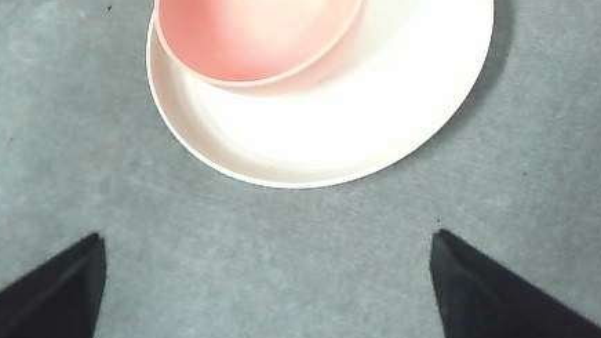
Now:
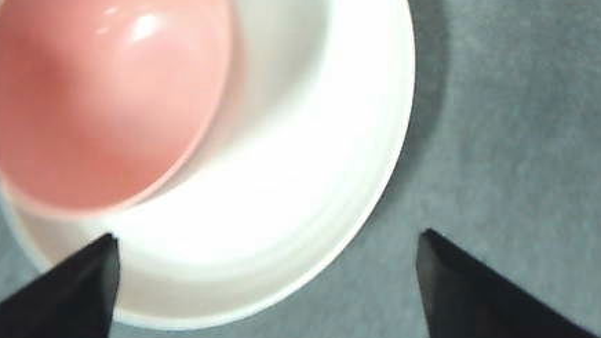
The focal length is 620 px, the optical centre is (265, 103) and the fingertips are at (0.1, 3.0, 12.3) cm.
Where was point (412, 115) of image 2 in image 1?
[482, 70]
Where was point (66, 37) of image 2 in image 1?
out of view
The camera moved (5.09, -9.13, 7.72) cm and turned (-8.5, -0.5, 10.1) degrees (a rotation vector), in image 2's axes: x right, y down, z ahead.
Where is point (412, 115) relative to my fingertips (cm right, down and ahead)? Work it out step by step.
Match in image 1: (482, 70)
Lens distortion: small
Corrected for the turn = (482, 70) rotated by (8.5, 0.5, -10.1) degrees = (476, -63)
Disparity in y = -63 - 115 = -178 px
Pixels from centre = -63 - 103 = -166 px
Depth = (focal length · move down - pixels from centre · move ahead) / disparity = (620 · (-9.13) - (-166) · 7.72) / (-178) = (-5660.6 - (-1281.52)) / (-178) = -4379.08 / (-178) = 24.6 cm
Right of the camera = (x - centre x) · depth / focal length = (412 - 265) · 24.6 / 620 = 5.8 cm
Down from the camera = (y - centre y) · depth / focal length = (115 - 103) · 24.6 / 620 = 0.5 cm
From the fingertips = (right, down, depth) - fingertips = (5.8, 0.5, 24.6) - (0.1, 3.0, 12.3) = (5.7, -2.5, 12.3) cm
Between the fingers? no
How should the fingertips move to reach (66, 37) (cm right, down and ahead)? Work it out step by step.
Match in image 1: out of view, so can't triangulate
Estimated depth ≈ 29.3 cm
Right of the camera = (x - centre x) · depth / focal length = (66 - 265) · 29.3 / 620 = -9.4 cm
Down from the camera = (y - centre y) · depth / focal length = (37 - 103) · 29.3 / 620 = -3.1 cm
From the fingertips = (right, down, depth) - fingertips = (-9.4, -3.1, 29.3) - (0.1, 3.0, 12.3) = (-9.5, -6.1, 17.0) cm
Between the fingers? no
